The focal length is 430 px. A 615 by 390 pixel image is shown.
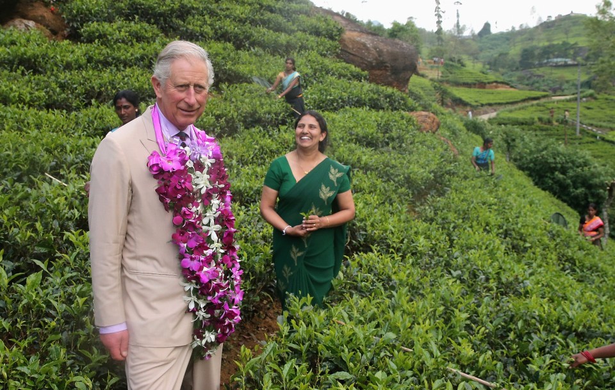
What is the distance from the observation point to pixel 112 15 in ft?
32.8

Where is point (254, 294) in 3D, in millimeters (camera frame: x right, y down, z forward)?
(-424, 791, 3371)

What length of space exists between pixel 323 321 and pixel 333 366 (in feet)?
0.95

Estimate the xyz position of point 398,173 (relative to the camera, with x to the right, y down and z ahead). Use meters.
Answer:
(1.47, -0.34, 6.91)

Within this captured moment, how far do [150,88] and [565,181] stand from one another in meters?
19.2

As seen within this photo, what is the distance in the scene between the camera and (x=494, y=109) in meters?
47.9

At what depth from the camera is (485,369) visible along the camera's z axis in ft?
8.64

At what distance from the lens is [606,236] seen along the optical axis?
12062mm

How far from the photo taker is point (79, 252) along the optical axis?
113 inches

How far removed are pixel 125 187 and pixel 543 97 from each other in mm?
61546

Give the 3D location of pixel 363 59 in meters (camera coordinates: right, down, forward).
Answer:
(1.85, -4.47, 14.09)

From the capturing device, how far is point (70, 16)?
9352mm

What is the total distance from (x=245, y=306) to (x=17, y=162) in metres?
2.63

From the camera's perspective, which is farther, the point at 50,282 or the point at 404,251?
the point at 404,251

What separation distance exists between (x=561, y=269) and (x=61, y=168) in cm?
690

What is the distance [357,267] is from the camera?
3.74 meters

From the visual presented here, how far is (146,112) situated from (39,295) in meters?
1.37

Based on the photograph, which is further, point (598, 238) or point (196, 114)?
point (598, 238)

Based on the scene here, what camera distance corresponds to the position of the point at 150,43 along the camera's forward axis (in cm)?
934

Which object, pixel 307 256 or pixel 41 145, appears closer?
pixel 307 256

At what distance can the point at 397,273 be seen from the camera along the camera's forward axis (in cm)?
372

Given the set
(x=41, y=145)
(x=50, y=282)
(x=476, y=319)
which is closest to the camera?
(x=50, y=282)

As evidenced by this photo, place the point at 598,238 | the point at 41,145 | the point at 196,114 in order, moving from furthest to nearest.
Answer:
1. the point at 598,238
2. the point at 41,145
3. the point at 196,114
